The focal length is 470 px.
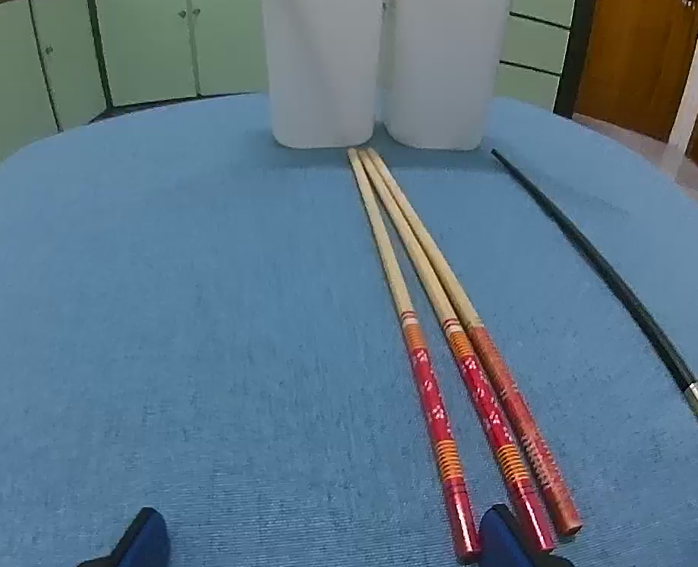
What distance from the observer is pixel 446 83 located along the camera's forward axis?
0.885 ft

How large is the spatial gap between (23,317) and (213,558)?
0.140 meters

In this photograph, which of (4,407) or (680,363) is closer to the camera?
(4,407)

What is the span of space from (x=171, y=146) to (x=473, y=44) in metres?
0.207

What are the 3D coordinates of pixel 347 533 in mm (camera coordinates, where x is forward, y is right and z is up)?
(108, 0, -64)

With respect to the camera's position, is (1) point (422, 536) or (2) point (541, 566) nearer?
(2) point (541, 566)

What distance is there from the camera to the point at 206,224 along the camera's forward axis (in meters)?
0.218

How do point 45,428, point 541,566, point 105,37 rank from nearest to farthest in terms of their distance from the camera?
1. point 541,566
2. point 45,428
3. point 105,37

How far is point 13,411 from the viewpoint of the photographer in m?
0.130

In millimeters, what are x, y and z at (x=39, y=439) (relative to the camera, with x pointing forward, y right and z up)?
(122, -102, -46)

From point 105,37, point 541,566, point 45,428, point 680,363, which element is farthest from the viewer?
point 105,37

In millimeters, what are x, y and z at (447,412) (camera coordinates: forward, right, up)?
(140, 31, -40)

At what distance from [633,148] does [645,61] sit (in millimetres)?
633

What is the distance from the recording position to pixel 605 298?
0.193 m

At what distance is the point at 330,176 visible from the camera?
0.852ft

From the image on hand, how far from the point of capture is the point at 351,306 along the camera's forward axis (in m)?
0.176

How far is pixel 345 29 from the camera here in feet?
0.795

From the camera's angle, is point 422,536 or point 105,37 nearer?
point 422,536

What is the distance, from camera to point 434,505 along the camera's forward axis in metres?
0.115

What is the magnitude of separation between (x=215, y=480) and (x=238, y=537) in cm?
1.9

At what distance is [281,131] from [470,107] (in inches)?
4.79

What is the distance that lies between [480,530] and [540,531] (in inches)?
0.69

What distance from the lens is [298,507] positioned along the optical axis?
0.113 m
